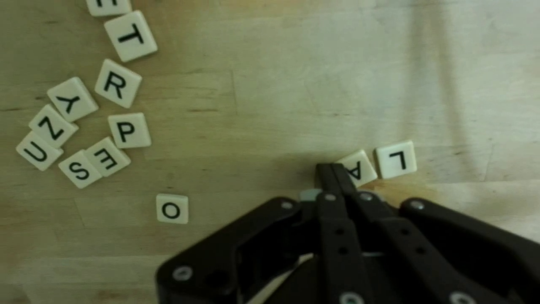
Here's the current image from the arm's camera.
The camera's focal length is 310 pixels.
pixel (147, 248)/pixel (371, 66) farther from lens: pixel (147, 248)
estimated 3D distance, pixel (14, 140) to pixel (147, 248): 9.9 cm
pixel (266, 218) camera depth: 11.1 cm
pixel (79, 97) camera range: 15.9 cm
measured depth of pixel (14, 140): 17.5 cm
pixel (80, 194) depth value: 18.9 cm
